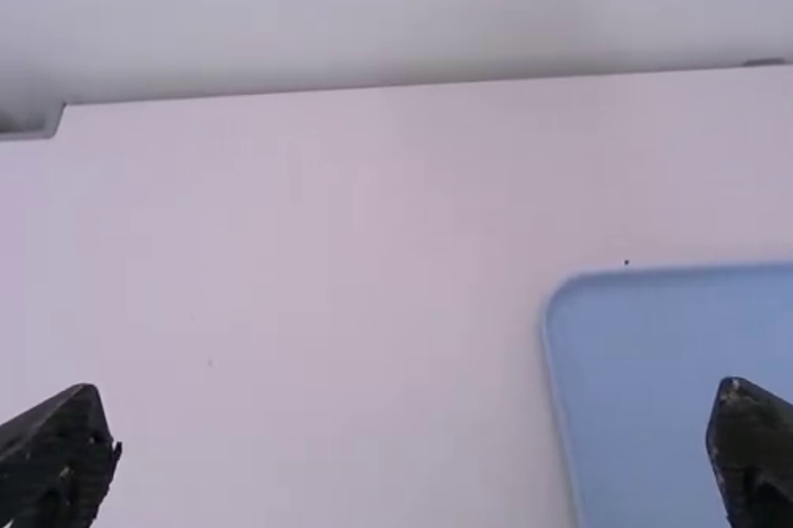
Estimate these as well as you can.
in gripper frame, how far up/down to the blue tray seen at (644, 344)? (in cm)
down: 15.3 centimeters

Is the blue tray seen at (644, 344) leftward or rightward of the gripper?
right

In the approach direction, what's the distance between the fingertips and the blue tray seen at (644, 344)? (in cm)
20.0 centimeters

